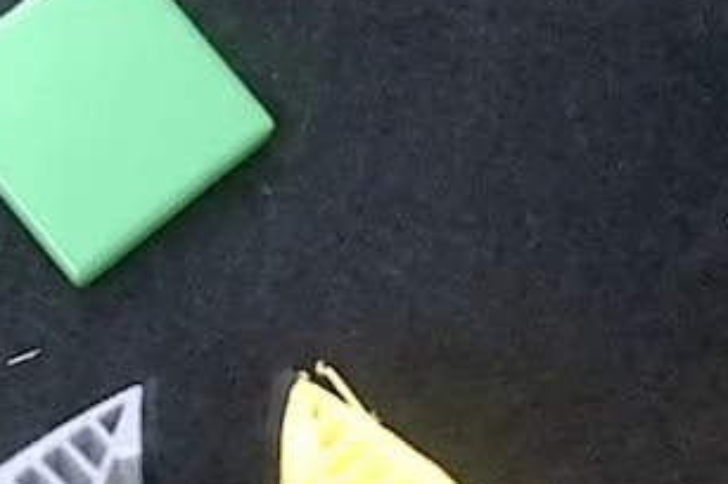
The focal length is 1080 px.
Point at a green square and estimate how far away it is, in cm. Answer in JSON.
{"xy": [96, 112], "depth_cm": 14.0}
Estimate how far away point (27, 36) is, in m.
0.14
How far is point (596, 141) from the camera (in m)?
0.15
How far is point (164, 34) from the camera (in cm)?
14.2
